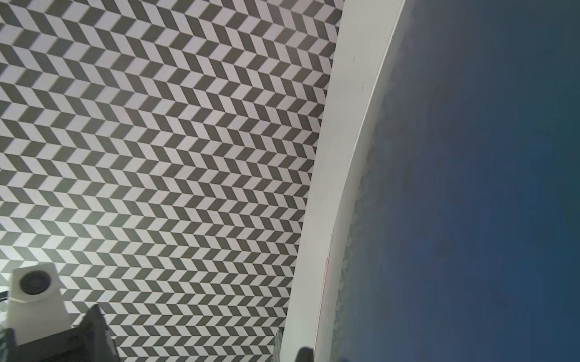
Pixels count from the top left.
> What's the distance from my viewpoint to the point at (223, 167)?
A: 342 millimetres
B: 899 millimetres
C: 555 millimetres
C
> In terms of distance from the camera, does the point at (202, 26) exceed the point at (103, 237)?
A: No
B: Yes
A
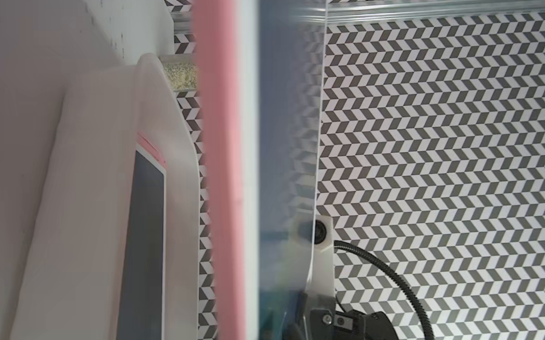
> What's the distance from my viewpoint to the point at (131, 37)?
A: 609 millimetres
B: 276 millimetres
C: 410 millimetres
C
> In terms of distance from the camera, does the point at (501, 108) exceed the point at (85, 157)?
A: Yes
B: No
A
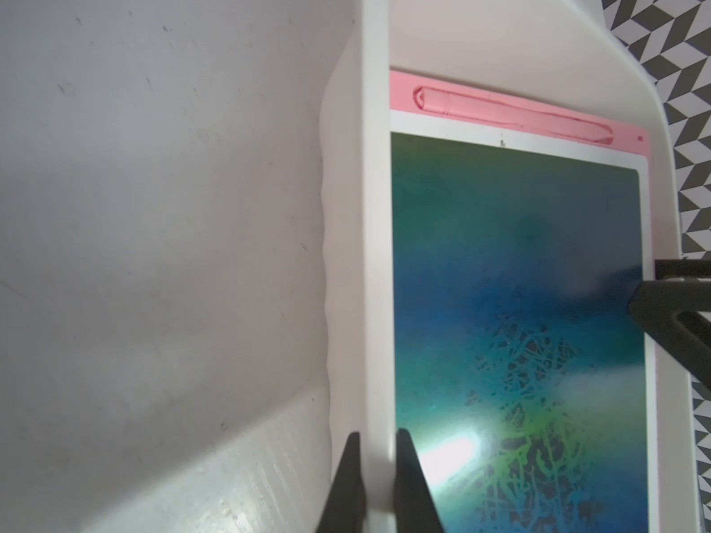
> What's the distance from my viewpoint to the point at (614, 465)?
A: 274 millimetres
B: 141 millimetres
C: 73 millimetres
B
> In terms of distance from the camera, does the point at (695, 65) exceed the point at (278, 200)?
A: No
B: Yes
B
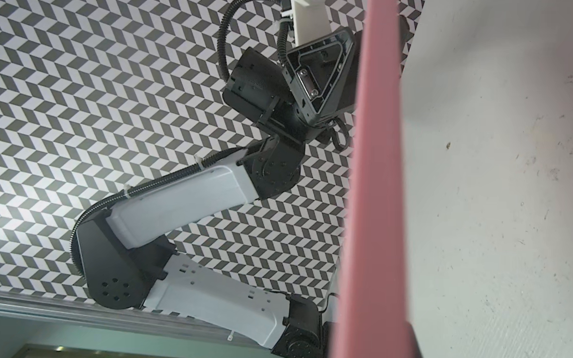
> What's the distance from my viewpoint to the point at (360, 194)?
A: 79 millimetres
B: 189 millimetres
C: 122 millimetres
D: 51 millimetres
A
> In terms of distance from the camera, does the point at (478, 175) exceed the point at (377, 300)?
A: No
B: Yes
B
